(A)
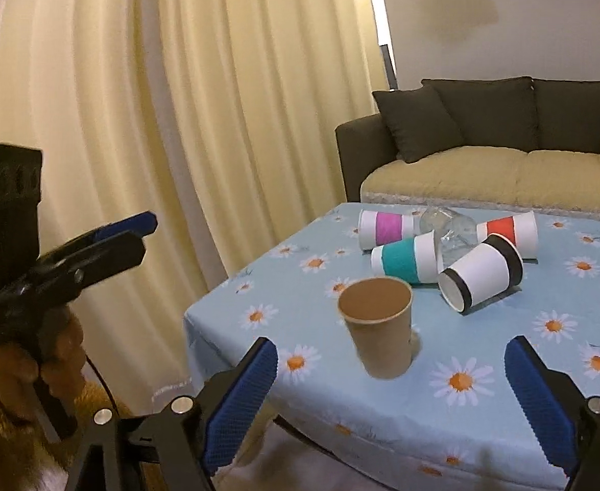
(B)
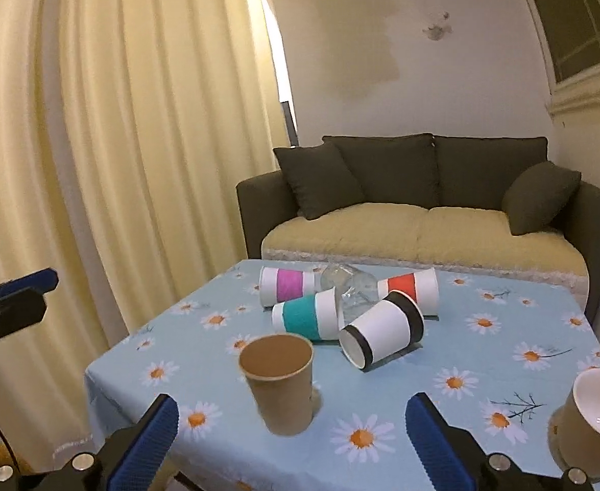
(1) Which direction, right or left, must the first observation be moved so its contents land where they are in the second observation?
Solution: left
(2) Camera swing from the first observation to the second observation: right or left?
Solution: right
